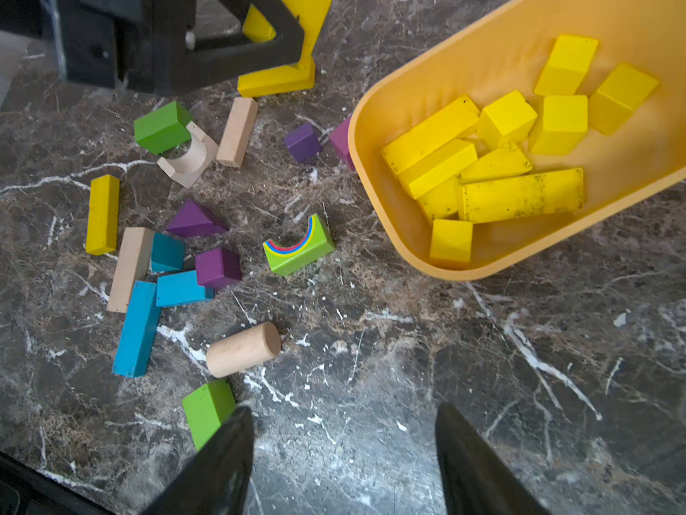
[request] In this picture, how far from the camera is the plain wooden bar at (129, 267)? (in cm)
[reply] 31.9 centimetres.
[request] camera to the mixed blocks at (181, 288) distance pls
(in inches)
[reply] 11.7 inches.
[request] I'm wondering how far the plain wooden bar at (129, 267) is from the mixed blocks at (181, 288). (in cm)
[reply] 7.6 centimetres.
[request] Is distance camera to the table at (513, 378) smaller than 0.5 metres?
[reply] Yes.
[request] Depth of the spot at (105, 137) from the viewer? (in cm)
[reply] 39.6 centimetres.
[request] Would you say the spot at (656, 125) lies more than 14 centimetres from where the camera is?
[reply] Yes.
